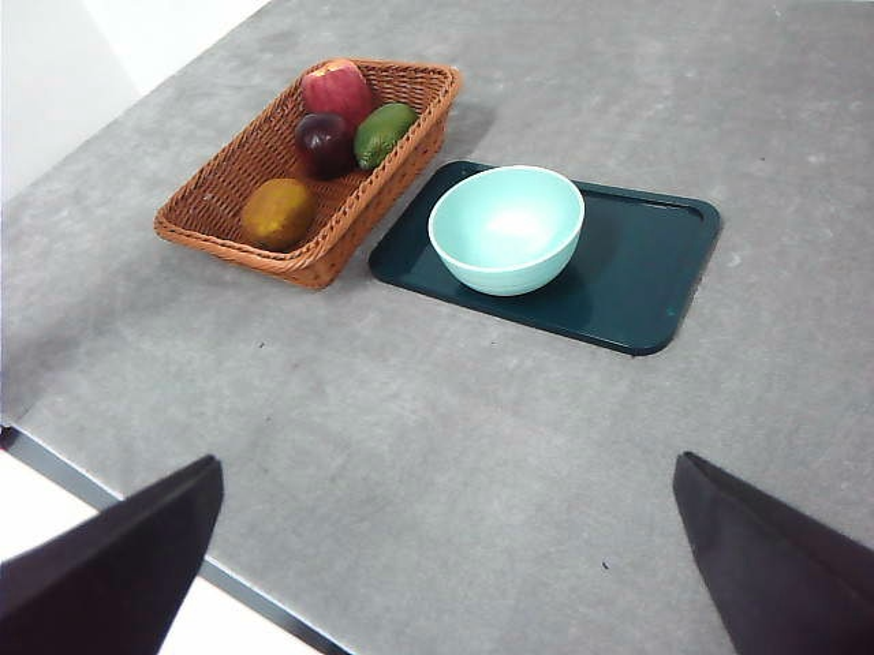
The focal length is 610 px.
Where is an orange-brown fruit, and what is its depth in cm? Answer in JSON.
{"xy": [279, 210], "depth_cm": 54.0}
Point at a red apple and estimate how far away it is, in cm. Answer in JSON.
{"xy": [336, 92], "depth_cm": 62.2}
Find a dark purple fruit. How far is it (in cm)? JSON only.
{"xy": [327, 138], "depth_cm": 58.9}
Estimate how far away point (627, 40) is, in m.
0.70
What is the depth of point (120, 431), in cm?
49.0
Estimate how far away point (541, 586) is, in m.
0.35
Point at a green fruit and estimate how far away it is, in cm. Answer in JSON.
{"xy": [383, 133], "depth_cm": 58.0}
